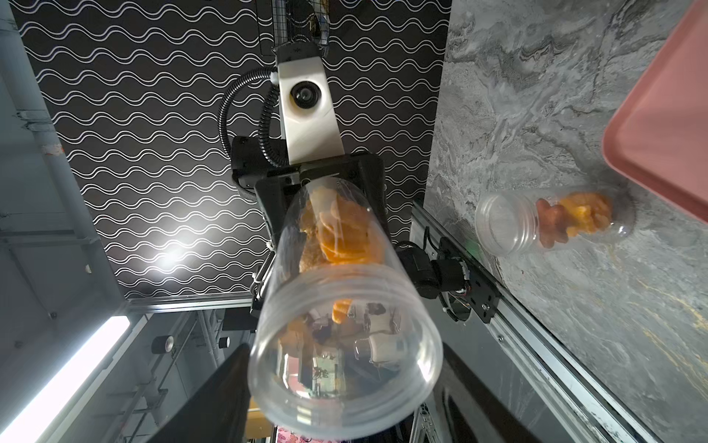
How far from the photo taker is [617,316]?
0.262 meters

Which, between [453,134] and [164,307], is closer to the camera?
[453,134]

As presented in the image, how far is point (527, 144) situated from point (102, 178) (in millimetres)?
939

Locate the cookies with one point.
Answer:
(341, 233)

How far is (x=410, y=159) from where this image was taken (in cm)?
74.1

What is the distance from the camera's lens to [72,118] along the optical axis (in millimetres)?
588

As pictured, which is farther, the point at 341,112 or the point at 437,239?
the point at 341,112

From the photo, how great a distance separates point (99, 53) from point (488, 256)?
0.921 metres

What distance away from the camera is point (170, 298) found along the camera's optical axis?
799 mm

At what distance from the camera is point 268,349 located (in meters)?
0.077

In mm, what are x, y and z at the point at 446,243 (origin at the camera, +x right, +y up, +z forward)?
(244, -58, 584)

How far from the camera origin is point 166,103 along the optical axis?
601mm

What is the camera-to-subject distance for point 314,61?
0.184m

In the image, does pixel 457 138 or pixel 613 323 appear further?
pixel 457 138

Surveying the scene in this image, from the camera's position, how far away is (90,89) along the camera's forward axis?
0.573m

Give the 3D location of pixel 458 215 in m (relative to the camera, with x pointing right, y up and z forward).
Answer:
(0.259, 0.003, 0.554)

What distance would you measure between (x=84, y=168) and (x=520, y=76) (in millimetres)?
966
